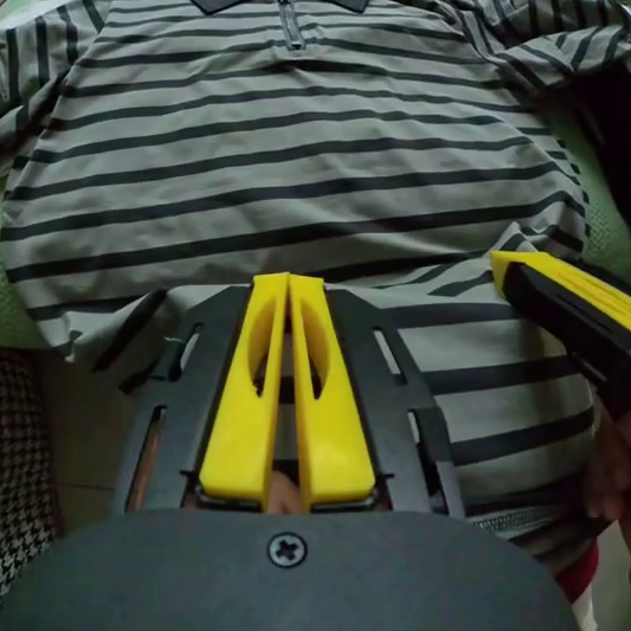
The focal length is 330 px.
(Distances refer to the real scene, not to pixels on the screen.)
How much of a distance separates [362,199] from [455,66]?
260 mm

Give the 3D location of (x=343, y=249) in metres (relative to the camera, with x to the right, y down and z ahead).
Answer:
(0.023, -0.053, 0.261)

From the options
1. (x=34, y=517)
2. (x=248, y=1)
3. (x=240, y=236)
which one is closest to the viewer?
(x=240, y=236)

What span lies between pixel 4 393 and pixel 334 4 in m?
0.847

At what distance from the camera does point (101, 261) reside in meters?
0.241

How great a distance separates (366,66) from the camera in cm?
29.7

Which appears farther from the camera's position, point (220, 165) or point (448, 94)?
point (448, 94)

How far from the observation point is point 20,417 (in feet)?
1.599

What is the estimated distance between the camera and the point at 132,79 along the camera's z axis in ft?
0.849

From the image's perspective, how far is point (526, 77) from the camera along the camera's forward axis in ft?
0.981

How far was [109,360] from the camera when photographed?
8.97 inches

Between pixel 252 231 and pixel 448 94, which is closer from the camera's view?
pixel 252 231

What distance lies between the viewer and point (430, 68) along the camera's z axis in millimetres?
317

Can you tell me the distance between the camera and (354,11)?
0.316 m

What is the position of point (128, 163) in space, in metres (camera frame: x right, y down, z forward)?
(-0.168, -0.136, 0.249)

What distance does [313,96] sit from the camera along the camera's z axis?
27.8 centimetres

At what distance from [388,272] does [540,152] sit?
0.225 m

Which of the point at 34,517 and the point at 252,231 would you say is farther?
the point at 34,517

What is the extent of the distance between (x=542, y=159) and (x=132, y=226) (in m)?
0.407

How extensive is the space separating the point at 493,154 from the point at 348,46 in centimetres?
19.9

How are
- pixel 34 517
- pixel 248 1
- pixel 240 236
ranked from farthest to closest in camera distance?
pixel 34 517, pixel 248 1, pixel 240 236

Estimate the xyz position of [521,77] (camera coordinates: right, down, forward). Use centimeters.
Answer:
(26.5, -29.1, 30.3)

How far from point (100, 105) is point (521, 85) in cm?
49.2
